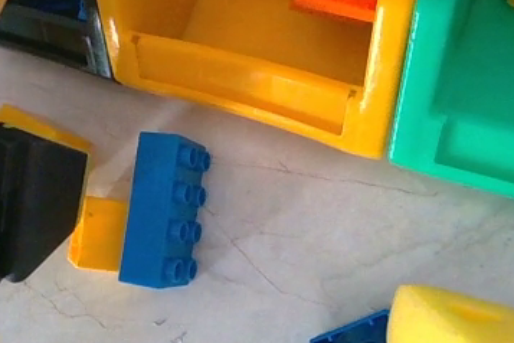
Input: If you cut the picture in two and binned the half with the blue lego at (169,195), which half, right or left, did you bin?
Output: Left.
Input: Suppose you stand behind the camera facing the same way. Which shoulder, left or right, is the blue lego at (169,195) closer to?
Output: Left.
